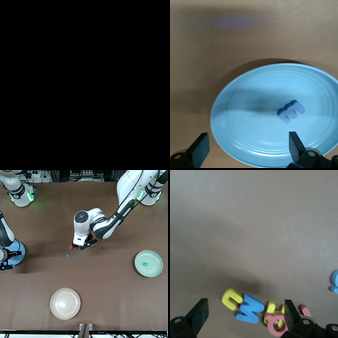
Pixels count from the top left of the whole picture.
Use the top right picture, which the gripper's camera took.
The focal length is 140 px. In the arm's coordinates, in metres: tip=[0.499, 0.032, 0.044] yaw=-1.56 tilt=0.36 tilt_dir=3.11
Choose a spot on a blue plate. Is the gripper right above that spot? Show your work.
Blue plate: pixel (250, 105)
Spot straight below the gripper: (251, 111)
Gap right in the image: about 0.000 m
Gap up in the image: about 0.011 m
Image right, in the arm's axes = (cos(yaw), sin(yaw)) = (cos(-1.56), sin(-1.56)) = (0.011, -1.000)
Image up, in the arm's axes = (-sin(yaw), cos(yaw)) = (1.000, 0.011)
Move = gap right * image right + gap up * image up = 0.000 * (0.011, -1.000) + 0.011 * (1.000, 0.011) = (0.011, 0.000) m
New position = tip + move = (0.499, 0.032) + (0.011, 0.000) = (0.510, 0.032) m
Length of the move = sqrt(0.011^2 + 0.000^2) = 0.011 m
Lined up (within 0.02 m)? 0.011 < 0.02, so yes
